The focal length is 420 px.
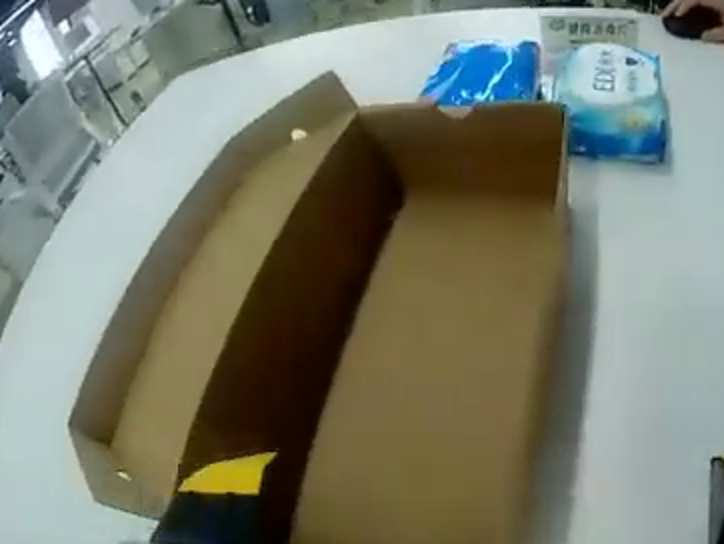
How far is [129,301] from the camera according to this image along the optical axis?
1.022 feet

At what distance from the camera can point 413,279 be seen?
0.302 metres

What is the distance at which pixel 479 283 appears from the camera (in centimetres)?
27.9

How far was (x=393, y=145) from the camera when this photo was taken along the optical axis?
0.316 meters

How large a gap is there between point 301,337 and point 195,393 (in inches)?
3.11

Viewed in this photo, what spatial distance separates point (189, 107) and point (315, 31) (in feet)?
8.727

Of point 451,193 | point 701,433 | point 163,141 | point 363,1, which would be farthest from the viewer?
point 363,1

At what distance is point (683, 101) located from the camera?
321mm

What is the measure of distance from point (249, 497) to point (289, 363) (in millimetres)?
163

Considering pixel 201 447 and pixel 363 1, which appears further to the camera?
pixel 363 1

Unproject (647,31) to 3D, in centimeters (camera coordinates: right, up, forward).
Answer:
(37.0, 35.2, 42.2)

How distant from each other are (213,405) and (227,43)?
12.231 feet

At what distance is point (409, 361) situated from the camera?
265 millimetres

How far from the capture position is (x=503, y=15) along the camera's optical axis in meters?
0.549

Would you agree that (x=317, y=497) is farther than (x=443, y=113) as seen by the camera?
No

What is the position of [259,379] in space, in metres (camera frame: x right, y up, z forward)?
(-0.061, -0.059, 0.233)

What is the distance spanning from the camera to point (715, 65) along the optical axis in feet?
1.123

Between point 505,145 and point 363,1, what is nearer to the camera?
point 505,145

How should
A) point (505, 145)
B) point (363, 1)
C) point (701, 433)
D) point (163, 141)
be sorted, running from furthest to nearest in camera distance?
point (363, 1) > point (163, 141) > point (505, 145) > point (701, 433)

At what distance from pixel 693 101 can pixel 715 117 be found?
0.033 meters

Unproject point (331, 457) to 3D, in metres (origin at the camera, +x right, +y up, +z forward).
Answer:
(-0.025, -0.113, 0.247)

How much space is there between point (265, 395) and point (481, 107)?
0.741 ft

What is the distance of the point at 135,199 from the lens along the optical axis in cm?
58.4
